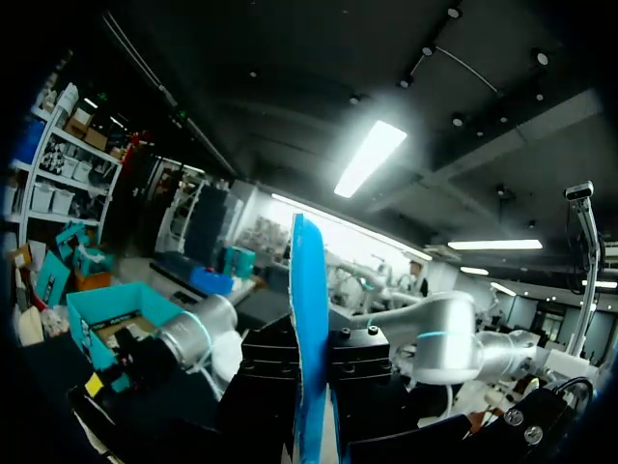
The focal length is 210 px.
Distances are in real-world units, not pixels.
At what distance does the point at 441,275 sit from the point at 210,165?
23.159 feet

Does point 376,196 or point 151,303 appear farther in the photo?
point 376,196

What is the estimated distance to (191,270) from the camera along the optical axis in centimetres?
152.6

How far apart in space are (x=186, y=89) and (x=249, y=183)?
3.27 meters

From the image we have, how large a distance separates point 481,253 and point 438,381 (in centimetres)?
562.0

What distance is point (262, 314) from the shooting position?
1372 millimetres

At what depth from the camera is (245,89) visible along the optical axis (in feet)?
8.10

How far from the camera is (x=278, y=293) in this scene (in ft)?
7.15

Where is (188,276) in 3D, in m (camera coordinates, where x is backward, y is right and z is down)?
(-1.455, -1.054, 0.329)

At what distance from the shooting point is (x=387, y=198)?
3650 millimetres

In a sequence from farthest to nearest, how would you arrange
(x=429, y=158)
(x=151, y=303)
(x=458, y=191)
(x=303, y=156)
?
(x=303, y=156)
(x=458, y=191)
(x=429, y=158)
(x=151, y=303)

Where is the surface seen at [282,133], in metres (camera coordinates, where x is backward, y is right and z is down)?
(-3.433, -0.603, -1.931)

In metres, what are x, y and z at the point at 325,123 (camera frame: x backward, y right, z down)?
(-2.708, 0.166, -1.702)

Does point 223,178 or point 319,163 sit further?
point 223,178

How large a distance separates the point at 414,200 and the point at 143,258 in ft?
18.87

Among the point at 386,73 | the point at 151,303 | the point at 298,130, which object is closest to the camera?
the point at 151,303

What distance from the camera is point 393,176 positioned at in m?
3.21

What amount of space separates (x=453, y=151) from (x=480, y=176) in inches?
29.76

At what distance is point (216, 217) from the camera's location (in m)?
1.75

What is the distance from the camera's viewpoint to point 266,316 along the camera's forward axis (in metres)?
1.38

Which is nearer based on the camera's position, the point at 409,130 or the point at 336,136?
the point at 409,130

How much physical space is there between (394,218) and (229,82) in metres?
4.79

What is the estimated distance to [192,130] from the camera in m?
3.09
